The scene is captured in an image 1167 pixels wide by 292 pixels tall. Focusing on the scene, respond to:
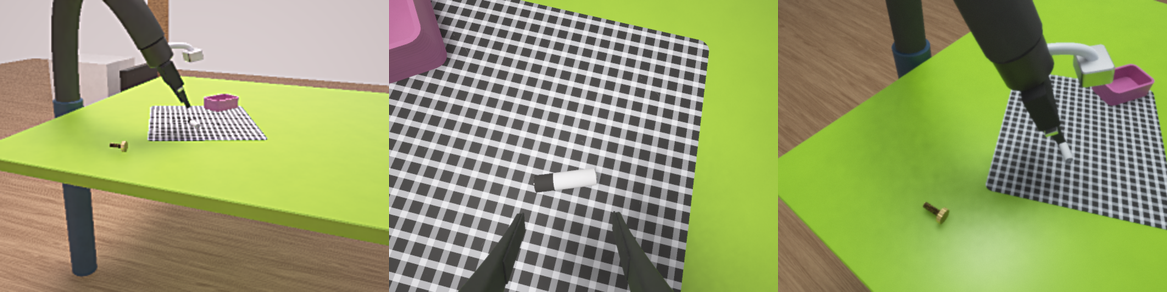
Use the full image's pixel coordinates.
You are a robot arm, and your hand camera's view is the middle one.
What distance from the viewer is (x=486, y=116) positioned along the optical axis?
0.179 metres

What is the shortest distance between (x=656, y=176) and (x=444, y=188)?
7.19 inches

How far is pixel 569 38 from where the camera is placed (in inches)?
7.83

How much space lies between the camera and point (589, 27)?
20.2 cm

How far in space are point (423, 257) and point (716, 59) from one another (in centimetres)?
31.9

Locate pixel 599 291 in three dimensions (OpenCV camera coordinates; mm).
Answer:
(13, 113, 151)

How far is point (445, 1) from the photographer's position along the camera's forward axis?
0.205 metres

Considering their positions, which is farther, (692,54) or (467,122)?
(692,54)

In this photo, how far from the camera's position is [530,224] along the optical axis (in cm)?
16.0

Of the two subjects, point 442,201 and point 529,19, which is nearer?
point 442,201

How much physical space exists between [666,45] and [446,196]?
0.251m

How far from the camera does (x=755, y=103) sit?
19.0 cm

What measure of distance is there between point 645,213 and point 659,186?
0.026m

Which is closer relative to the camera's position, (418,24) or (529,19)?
(418,24)

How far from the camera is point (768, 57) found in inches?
7.92

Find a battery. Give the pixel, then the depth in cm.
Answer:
[564, 180], 15.4 cm

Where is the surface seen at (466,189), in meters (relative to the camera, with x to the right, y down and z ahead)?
(-0.099, 0.037, 0.165)

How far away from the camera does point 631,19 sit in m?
0.208
